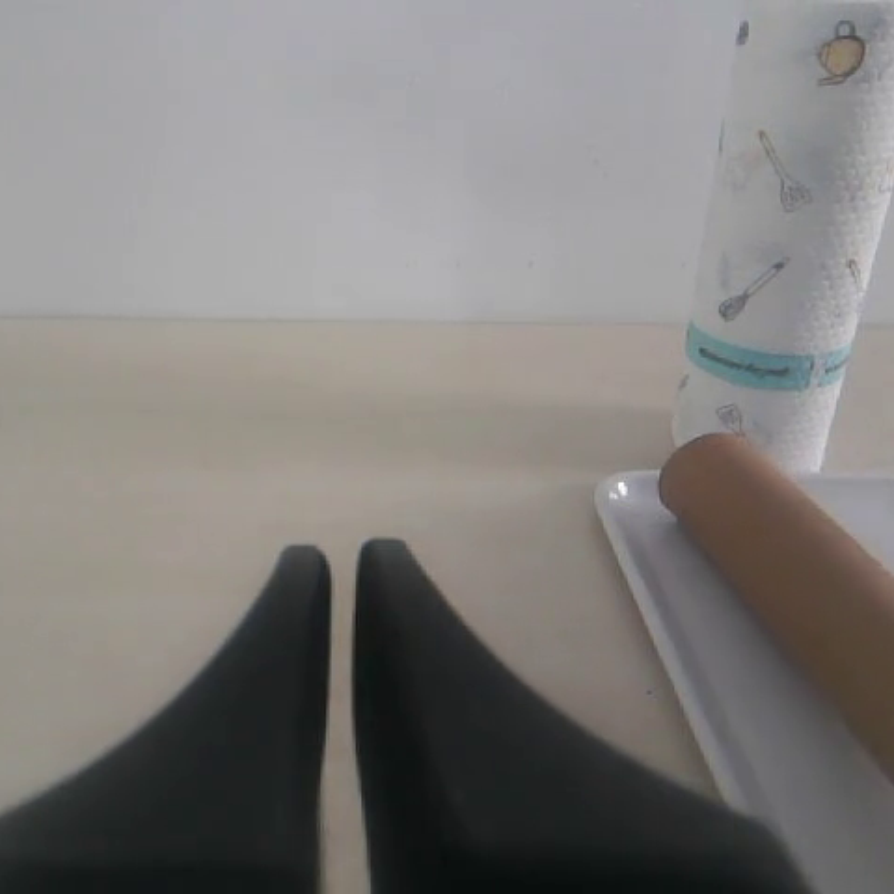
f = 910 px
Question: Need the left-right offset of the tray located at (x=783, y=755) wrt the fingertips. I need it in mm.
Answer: Right by 161 mm

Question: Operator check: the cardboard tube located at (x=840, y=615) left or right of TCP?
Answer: Right

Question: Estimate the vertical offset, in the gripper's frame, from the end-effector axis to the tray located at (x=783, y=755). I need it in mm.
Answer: Down by 169 mm

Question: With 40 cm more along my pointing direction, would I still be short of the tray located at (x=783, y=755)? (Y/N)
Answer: N

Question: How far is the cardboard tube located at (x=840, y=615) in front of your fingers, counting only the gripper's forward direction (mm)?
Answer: About 207 mm

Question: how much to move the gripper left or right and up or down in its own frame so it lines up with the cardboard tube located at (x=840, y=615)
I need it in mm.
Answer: Right by 191 mm, down by 130 mm

